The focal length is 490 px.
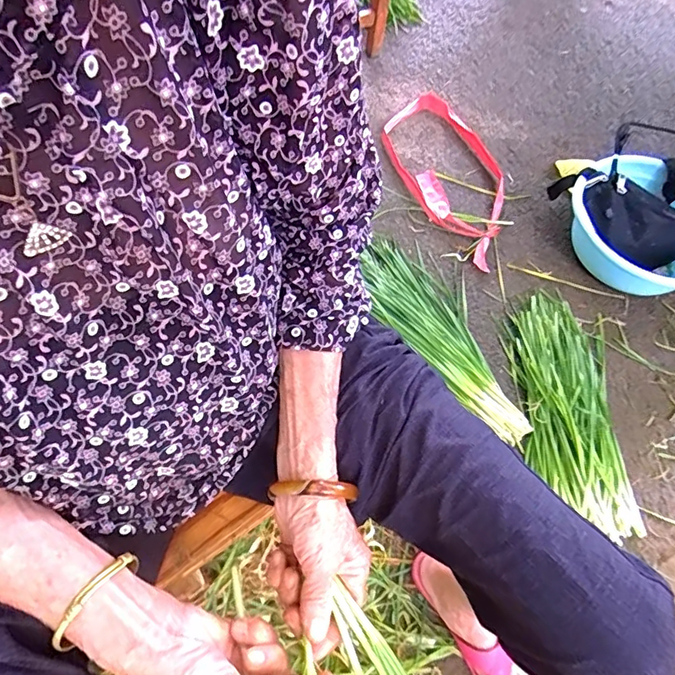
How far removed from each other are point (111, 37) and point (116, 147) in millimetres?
39

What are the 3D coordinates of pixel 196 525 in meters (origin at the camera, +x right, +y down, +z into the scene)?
(-0.122, 0.162, 0.419)

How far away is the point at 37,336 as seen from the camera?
0.241 m

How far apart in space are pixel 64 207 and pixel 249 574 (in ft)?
1.939

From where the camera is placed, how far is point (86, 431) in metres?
0.279

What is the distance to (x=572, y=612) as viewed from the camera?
0.298 m

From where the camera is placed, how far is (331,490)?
13.10 inches

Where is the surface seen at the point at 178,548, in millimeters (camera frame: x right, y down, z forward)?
(-134, 177, 410)

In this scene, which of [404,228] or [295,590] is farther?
[404,228]

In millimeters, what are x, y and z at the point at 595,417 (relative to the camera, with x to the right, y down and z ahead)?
(416, 128, 785)

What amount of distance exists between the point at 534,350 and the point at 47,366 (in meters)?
0.785

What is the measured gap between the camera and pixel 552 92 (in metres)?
1.311

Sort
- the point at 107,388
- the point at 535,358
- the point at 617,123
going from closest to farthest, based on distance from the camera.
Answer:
the point at 107,388 → the point at 535,358 → the point at 617,123

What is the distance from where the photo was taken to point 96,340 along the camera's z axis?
0.841 feet

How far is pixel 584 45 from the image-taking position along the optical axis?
4.828 feet

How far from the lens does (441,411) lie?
1.186 feet

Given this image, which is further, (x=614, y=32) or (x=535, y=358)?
(x=614, y=32)

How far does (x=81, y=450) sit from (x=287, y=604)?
0.172m

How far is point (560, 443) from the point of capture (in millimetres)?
773

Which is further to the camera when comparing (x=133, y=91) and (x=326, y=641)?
(x=326, y=641)

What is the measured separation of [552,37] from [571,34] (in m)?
0.071

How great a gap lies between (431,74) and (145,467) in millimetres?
1323

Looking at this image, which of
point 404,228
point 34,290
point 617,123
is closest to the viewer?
point 34,290
